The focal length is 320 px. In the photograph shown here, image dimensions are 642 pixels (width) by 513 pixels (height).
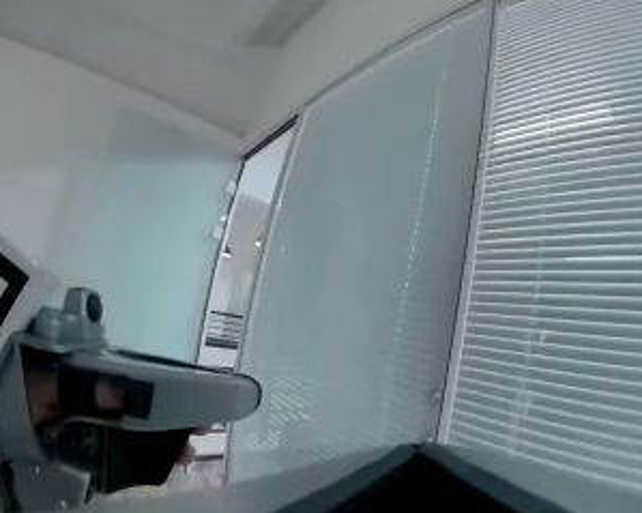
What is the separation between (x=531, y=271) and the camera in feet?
1.686

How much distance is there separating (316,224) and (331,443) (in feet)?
2.434

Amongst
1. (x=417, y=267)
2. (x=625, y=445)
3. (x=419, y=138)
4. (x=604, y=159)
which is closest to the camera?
(x=625, y=445)

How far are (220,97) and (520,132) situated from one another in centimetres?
233.8

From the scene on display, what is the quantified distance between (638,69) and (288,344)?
126.7 cm

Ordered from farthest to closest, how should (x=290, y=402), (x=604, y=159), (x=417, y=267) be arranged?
(x=290, y=402), (x=417, y=267), (x=604, y=159)

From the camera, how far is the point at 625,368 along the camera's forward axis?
326mm

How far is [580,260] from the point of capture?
436 millimetres

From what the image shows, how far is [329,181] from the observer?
1242 mm

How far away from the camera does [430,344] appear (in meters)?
0.662

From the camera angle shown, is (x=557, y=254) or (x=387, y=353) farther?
(x=387, y=353)

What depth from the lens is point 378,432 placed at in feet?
2.340

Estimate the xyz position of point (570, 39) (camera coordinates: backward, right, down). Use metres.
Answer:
(-0.552, 0.543, -0.553)

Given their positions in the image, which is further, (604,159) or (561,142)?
(561,142)

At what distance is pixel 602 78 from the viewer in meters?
0.468

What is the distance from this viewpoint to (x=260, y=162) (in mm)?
2348

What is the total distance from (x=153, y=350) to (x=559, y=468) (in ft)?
7.526

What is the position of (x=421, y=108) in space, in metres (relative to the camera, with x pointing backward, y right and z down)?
(-0.926, 0.283, -0.461)

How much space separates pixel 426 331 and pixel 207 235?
6.394 feet

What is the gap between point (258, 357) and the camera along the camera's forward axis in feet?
4.378

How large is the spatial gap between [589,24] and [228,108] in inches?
93.82

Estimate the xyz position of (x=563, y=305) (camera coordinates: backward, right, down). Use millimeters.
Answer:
(-443, 406, 81)
